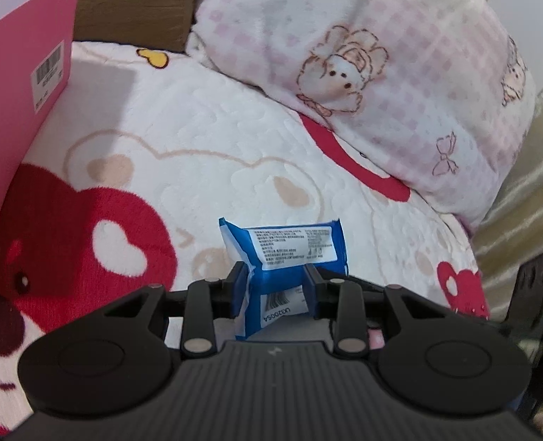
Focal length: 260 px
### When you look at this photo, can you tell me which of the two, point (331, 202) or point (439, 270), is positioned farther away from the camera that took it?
point (439, 270)

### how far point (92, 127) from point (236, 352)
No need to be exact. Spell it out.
twenty centimetres

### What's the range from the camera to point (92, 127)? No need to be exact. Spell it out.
seventeen centimetres

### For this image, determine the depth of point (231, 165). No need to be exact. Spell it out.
twenty-two centimetres

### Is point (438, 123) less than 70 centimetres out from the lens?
yes

